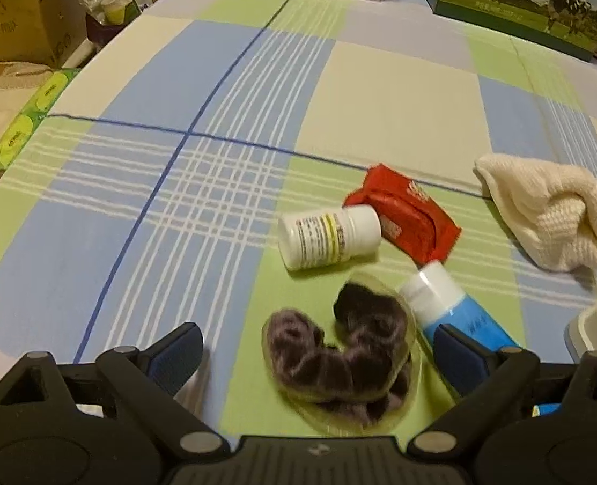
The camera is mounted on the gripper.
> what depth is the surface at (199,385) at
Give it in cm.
Roughly 16.6 centimeters.
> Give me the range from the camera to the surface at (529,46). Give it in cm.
I'd say 42.9 centimeters.
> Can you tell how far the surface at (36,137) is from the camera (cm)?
24.8 centimeters or so.
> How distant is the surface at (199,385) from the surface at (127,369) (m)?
~0.087 meters
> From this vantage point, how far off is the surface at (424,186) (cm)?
The surface at (424,186) sits about 25.2 centimeters away.
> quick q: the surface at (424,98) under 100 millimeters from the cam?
No.
